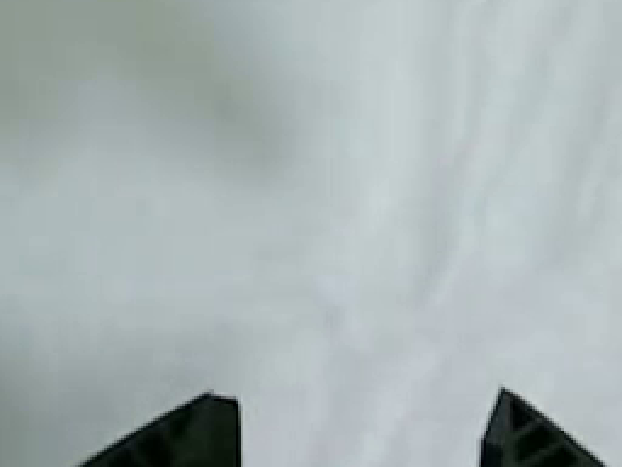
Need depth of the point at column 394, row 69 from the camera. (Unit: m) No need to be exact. 0.15 m
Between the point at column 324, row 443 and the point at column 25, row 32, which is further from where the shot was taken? The point at column 324, row 443
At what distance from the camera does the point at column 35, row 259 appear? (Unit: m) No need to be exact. 0.16 m
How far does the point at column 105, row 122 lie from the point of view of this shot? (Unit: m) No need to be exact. 0.15 m
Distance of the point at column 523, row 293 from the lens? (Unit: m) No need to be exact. 0.16 m
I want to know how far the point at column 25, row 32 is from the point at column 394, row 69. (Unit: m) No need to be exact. 0.05 m
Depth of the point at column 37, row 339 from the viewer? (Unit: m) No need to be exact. 0.17 m
